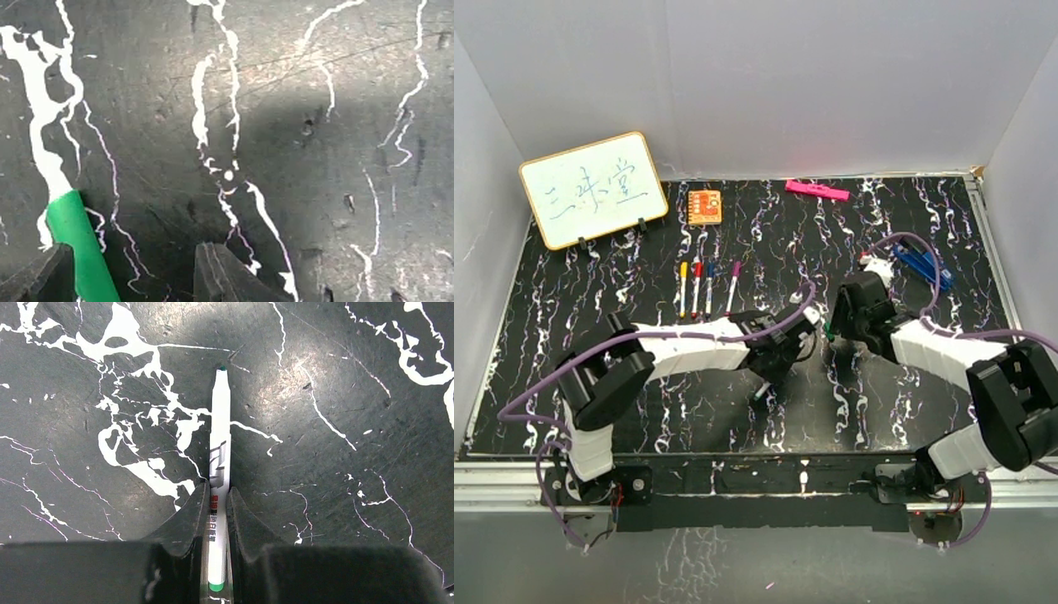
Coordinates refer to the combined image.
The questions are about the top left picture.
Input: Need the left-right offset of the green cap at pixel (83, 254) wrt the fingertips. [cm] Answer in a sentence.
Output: The off-center distance of the green cap at pixel (83, 254) from the gripper centerline is 1.7 cm left.
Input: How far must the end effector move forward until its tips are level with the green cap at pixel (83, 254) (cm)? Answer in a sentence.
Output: The forward distance from the fingertips along the gripper's axis to the green cap at pixel (83, 254) is 1.0 cm.
